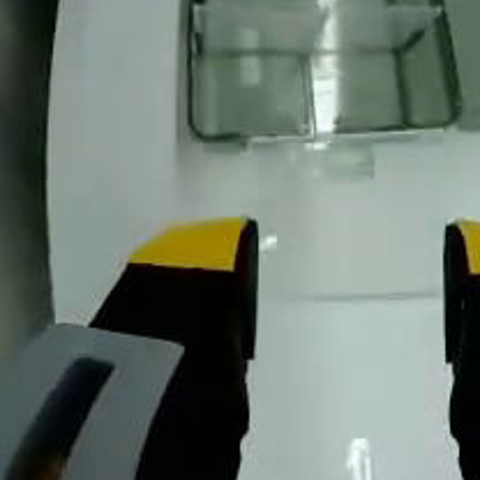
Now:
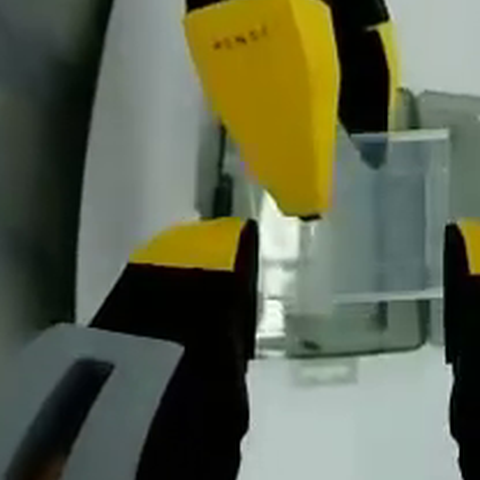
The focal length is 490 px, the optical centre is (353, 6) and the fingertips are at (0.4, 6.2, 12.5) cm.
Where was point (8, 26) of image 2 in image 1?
out of view
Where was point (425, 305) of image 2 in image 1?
[451, 73]
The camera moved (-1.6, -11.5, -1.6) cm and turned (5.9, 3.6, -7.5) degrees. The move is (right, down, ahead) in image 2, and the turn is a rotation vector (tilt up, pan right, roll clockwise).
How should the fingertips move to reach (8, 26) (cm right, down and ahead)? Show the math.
In image 1: out of view, so can't triangulate
Estimated depth ≈ 21.8 cm
Right of the camera ≈ -18.7 cm
Down from the camera ≈ 1.1 cm
Offset = (right, down, depth) − fingertips = (-18.7, 1.1, 21.8) − (0.4, 6.2, 12.5) = (-19.1, -5.1, 9.3) cm
Would closing now pinch that exact spot? no
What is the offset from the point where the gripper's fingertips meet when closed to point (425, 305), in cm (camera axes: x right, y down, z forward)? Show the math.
In image 1: (451, 73)
Lens distortion: too large to triangulate
Estimated depth ≈ 23.5 cm
Right of the camera ≈ 4.1 cm
Down from the camera ≈ 16.8 cm
Offset = (right, down, depth) − fingertips = (4.1, 16.8, 23.5) − (0.4, 6.2, 12.5) = (3.7, 10.6, 11.0) cm
Would closing now pinch that exact spot? no
